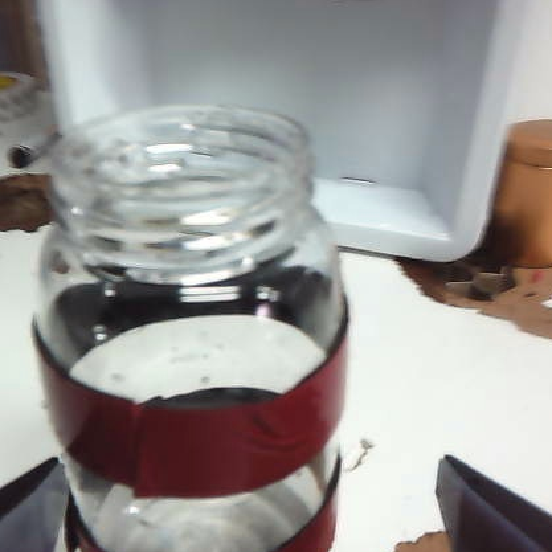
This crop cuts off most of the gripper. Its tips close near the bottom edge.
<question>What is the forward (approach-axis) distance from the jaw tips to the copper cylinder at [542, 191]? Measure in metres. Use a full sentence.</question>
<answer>The approach-axis offset between the TCP and the copper cylinder at [542, 191] is 0.234 metres.</answer>
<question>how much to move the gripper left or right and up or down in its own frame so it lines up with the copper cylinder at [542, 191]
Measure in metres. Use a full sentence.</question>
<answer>Aligning the claw with the copper cylinder at [542, 191] in the end effector's frame takes 0.157 metres right and 0.025 metres down.</answer>
